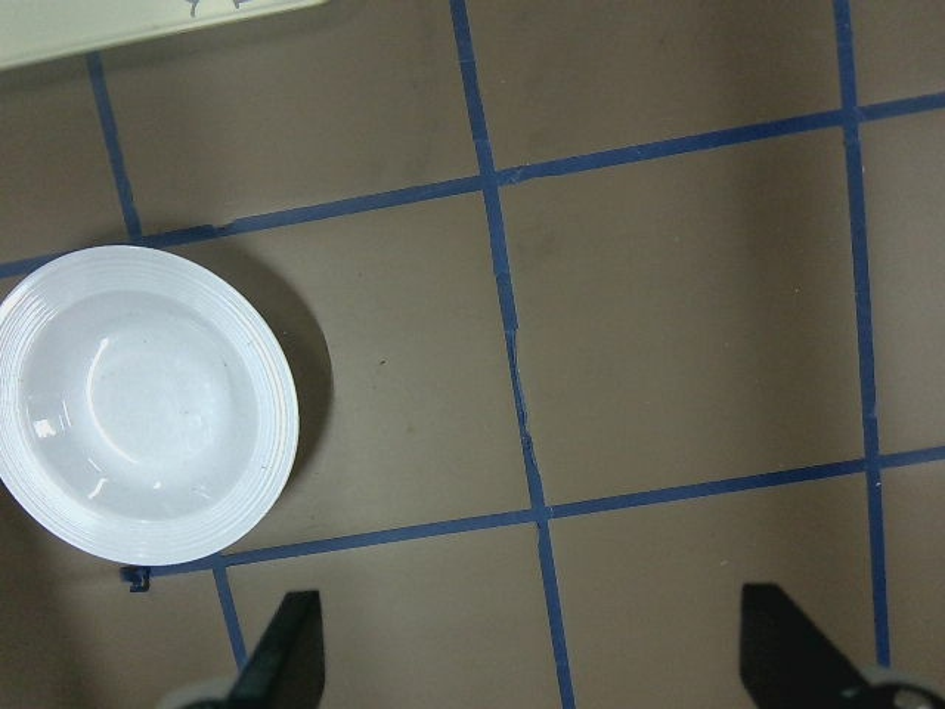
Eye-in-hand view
<question>distance left right from fingers to the round plate near <149, 406>? Roughly is fine. Answer in a sentence.</question>
<answer>The TCP must translate sideways to align with the round plate near <149, 406>, by 0.24 m to the left.</answer>
<question>Along the gripper's pointing direction, would the round plate near <149, 406> lie beyond a 0.5 m advance? Answer yes or no.</question>
<answer>No.</answer>
